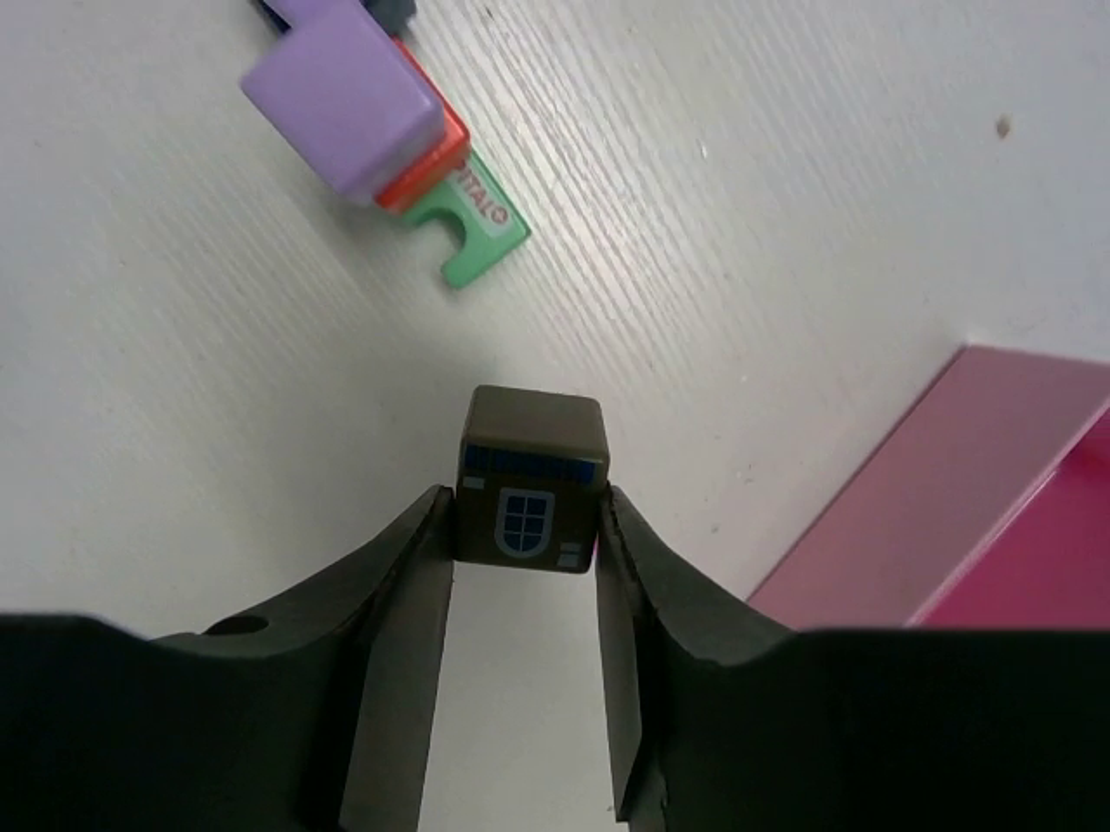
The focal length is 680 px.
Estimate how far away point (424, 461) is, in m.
0.249
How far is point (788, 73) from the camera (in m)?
0.231
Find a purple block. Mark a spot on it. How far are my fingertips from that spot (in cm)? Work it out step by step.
Where the fingertips would meet: at (526, 501), depth ≈ 14.9 cm
Purple block: at (337, 87), depth ≈ 13.7 cm
Forward = object depth − fingertip depth = 13.7 − 14.9 = -1.2 cm
Right of the fingertips ≈ -3.8 cm
Down from the fingertips ≈ -8.5 cm
Distance = √(forward² + right² + down²) = √((-1.2)² + (-3.8)² + (-8.5)²) = 9.4 cm
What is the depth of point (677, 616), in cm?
7.9
